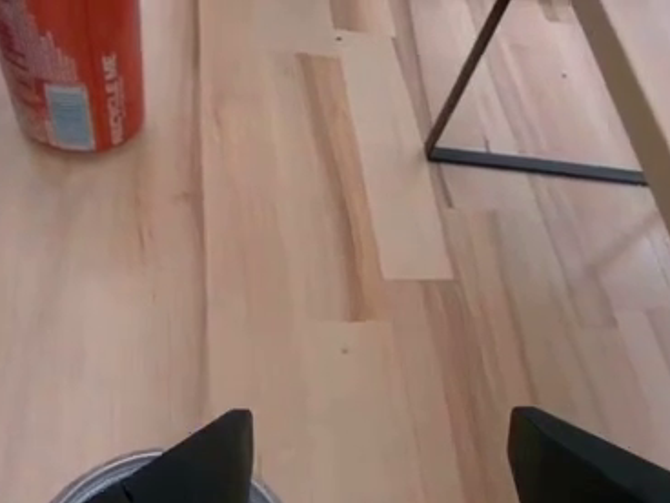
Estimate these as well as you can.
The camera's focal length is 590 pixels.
Distance between end-effector fingertips and the can @ [68, 39]? Tell me briefly.
Answer:
23.0 cm.
